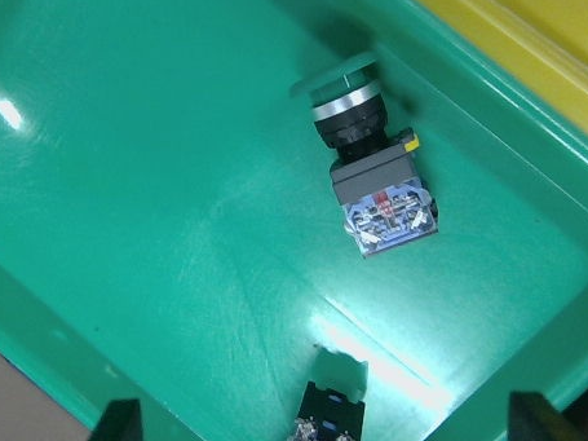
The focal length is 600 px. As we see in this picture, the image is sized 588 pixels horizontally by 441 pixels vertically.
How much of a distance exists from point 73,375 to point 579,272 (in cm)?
24.3

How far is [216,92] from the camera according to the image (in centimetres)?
27.1

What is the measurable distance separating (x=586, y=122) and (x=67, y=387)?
0.261m

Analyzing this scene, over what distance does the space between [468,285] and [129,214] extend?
0.162m

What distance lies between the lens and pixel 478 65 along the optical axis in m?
0.226

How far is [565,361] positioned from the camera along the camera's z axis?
25.5 centimetres

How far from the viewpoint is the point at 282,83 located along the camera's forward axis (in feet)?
0.870

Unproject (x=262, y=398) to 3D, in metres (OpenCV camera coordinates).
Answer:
(-0.015, 0.088, 0.302)

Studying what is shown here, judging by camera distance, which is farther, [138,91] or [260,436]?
[260,436]

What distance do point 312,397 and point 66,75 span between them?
0.618ft

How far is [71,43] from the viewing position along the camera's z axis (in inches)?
10.90

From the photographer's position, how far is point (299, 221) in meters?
0.278

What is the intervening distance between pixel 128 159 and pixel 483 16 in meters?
0.169

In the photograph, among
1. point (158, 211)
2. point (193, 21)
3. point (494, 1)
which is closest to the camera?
point (494, 1)

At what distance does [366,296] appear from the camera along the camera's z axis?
11.07 inches

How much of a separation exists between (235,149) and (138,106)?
0.051 meters

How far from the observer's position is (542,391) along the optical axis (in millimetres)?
256

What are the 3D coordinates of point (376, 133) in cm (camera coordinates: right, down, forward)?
(3.3, -3.4, 23.8)

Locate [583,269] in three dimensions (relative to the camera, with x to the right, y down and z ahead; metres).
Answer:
(0.124, 0.021, 0.262)

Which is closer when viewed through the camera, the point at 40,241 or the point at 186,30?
the point at 186,30

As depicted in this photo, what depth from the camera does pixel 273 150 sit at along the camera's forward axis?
0.895 ft

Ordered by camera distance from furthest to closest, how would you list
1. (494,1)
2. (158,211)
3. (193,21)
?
1. (158,211)
2. (193,21)
3. (494,1)

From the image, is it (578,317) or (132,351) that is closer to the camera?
(578,317)
